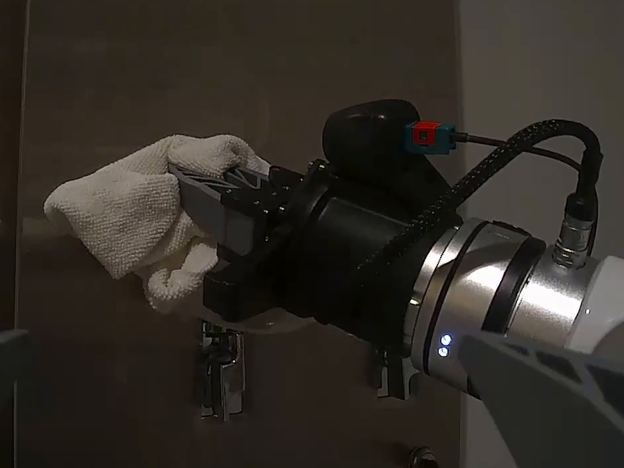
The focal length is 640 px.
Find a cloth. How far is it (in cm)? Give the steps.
Pixel: (122, 211)
Edges: (114, 278), (179, 135)
Size in the image = √((179 − 114)² + (278 − 135)²) = 157 px
Physical size ≈ 9.2 cm
Distance from the camera = focal length × physical size / size in the image = 640 × 9.2 / 157 = 37.5 cm
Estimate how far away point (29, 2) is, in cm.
37.2
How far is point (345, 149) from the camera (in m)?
0.300
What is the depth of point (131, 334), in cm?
37.6
